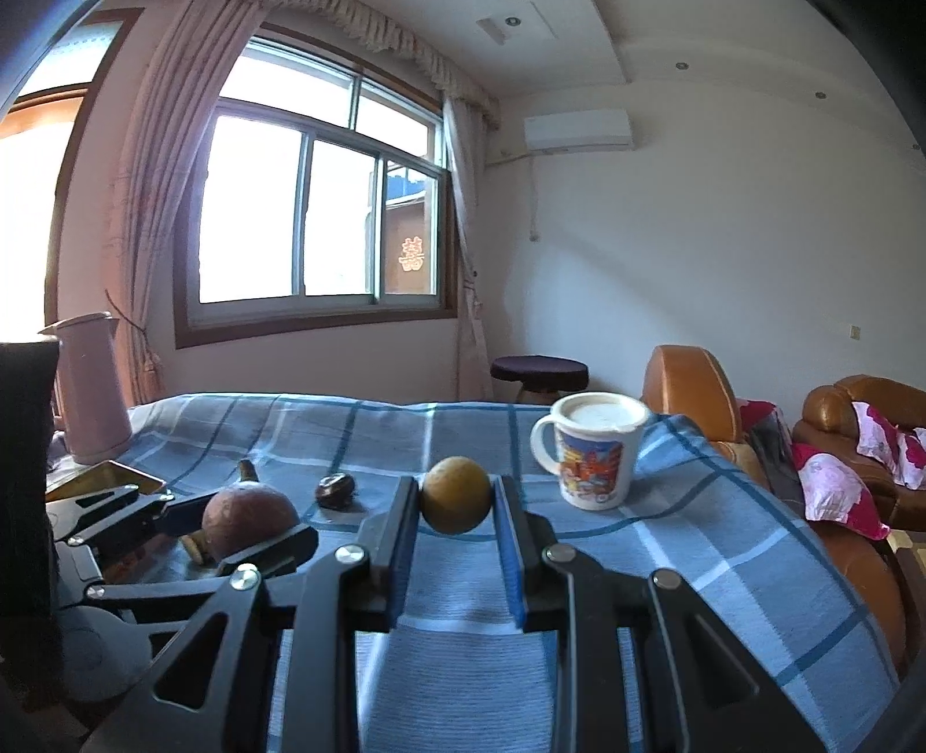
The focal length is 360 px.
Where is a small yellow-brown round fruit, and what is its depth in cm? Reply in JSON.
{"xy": [456, 490], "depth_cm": 11.3}
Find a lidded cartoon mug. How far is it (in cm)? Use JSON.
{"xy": [596, 452], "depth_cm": 29.6}
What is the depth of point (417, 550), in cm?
26.3
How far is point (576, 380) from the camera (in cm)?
199.3
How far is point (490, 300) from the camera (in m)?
2.680
